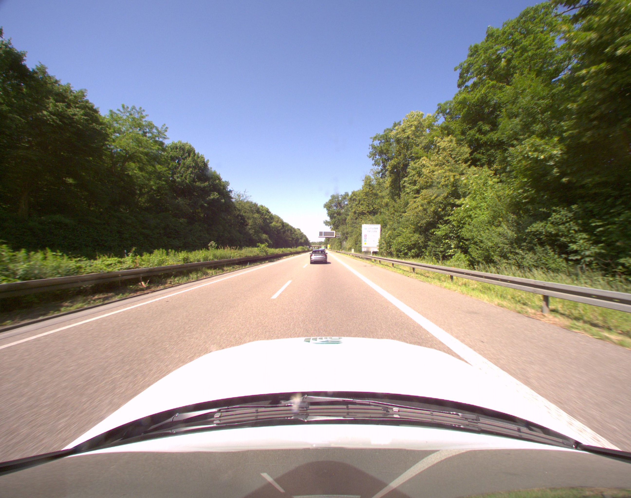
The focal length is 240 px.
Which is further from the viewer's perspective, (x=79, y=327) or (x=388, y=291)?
(x=388, y=291)

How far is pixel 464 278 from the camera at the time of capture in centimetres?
929

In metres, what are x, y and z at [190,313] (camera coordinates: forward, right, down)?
(5.57, -3.05, 1.54)

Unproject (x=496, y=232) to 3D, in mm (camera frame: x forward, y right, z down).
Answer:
(11051, 8288, -694)

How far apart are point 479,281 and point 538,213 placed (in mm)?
3145

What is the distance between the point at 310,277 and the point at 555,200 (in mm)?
10223

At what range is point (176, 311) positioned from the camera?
5.80m

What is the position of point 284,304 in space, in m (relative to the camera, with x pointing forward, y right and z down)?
(6.50, -0.97, 1.54)

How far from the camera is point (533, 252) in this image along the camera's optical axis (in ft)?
28.5

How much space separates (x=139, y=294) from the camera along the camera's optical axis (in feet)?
26.0

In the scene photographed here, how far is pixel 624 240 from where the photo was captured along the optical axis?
5977mm

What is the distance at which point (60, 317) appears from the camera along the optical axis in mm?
5324

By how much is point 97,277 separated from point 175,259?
4.94 meters

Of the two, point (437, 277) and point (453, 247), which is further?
point (453, 247)

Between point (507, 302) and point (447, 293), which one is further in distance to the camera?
point (447, 293)

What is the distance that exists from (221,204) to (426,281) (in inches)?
2092

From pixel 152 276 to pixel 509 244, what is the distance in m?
14.4

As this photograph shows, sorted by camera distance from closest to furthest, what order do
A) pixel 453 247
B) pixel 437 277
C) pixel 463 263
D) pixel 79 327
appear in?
pixel 79 327
pixel 437 277
pixel 463 263
pixel 453 247

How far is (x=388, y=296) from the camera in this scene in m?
7.28

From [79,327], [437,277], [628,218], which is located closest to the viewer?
[79,327]

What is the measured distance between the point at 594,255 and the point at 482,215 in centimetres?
582

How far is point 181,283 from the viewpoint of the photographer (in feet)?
33.8

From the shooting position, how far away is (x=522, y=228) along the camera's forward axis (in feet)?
30.2
